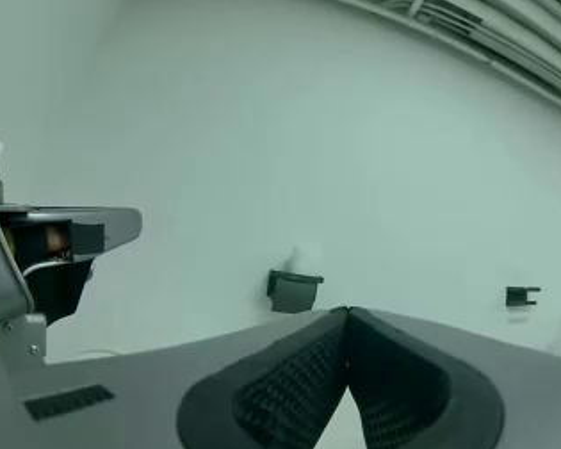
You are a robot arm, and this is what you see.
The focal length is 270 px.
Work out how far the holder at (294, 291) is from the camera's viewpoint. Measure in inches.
35.0 inches
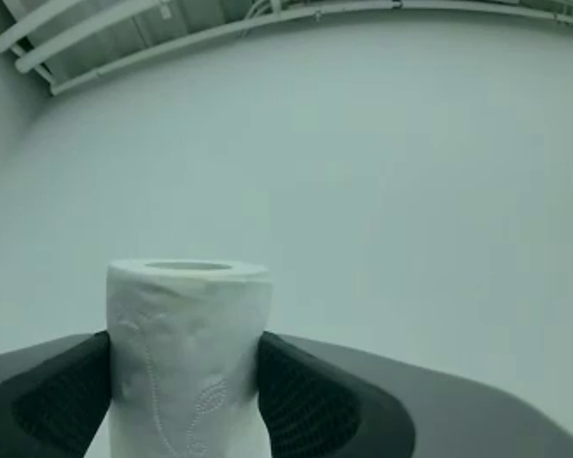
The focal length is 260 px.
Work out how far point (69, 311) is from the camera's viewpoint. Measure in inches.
16.6 inches
